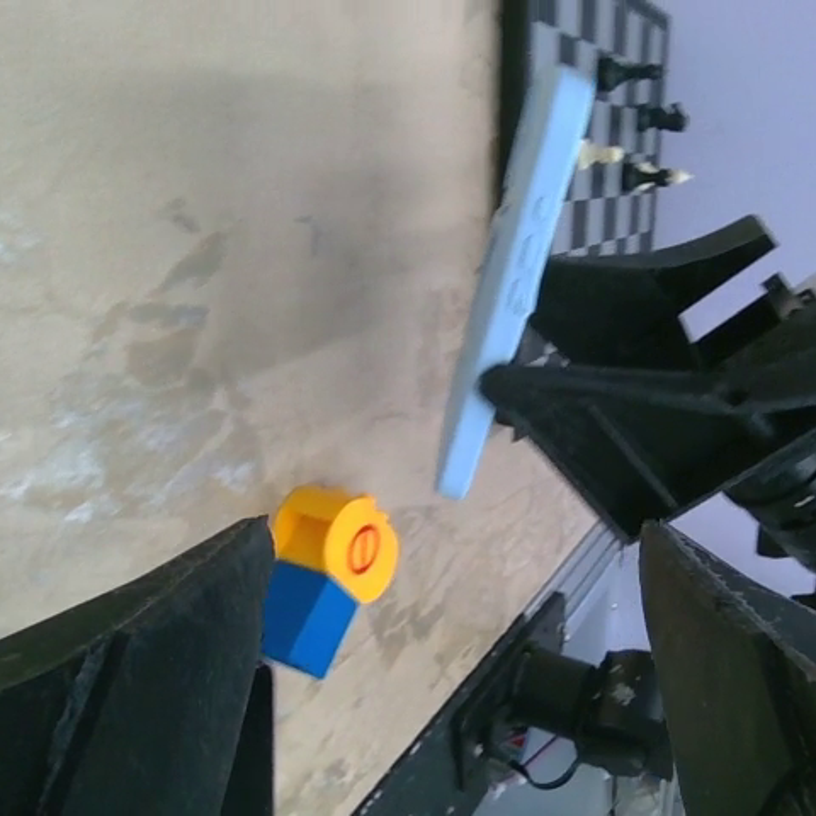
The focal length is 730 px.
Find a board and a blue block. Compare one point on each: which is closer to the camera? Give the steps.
Board: pixel (565, 43), depth ~ 47.9 cm
Blue block: pixel (310, 611), depth ~ 31.4 cm
Compare the depths: 31.4 < 47.9
Closer to the camera: blue block
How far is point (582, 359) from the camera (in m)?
0.328
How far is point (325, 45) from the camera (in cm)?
30.9
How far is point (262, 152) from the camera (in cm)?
28.8
